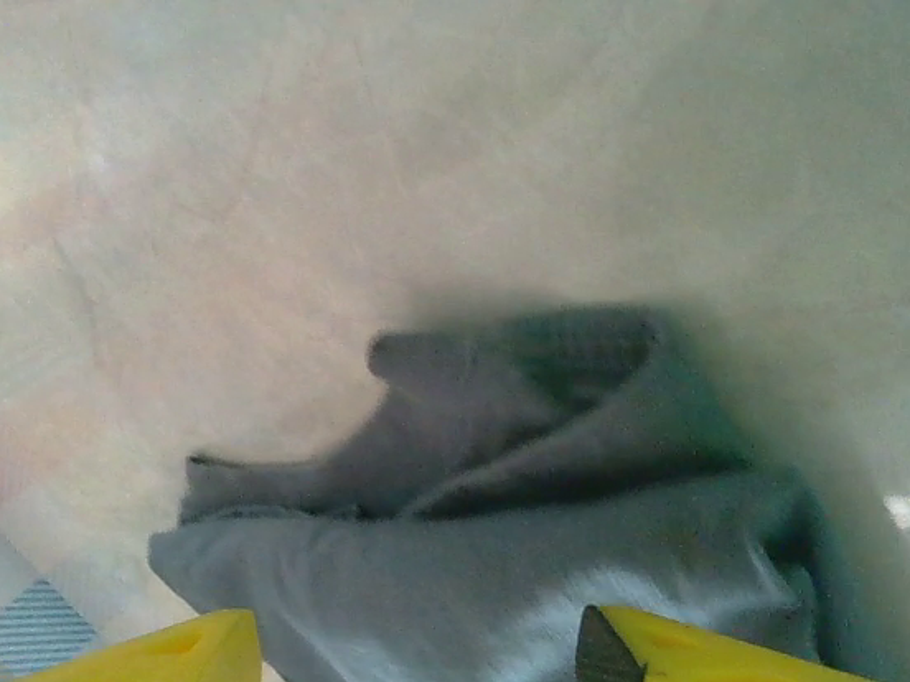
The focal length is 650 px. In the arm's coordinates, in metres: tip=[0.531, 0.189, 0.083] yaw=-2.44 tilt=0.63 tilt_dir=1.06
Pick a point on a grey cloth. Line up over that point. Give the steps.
Grey cloth: at (544, 468)
Going straight down, the gripper lands at: (570, 432)
Error right in the picture ≈ -0.003 m
Error up in the picture ≈ -0.011 m
Picture right, in the arm's axes = (cos(yaw), sin(yaw)) = (cos(-2.44), sin(-2.44)) = (-0.764, -0.645)
Picture up, in the arm's axes = (-sin(yaw), cos(yaw)) = (0.645, -0.764)
Move = error right × picture right + error up × picture up = -0.003 × (-0.764, -0.645) + (-0.011) × (0.645, -0.764) = (-0.005, 0.010) m
Target = tip + move = (0.531, 0.189) + (-0.005, 0.010) = (0.526, 0.199) m
Length of the move = √((-0.005)² + 0.010²) = 0.011 m
Already lined up (within 0.02 m)? 0.011 < 0.02, so yes
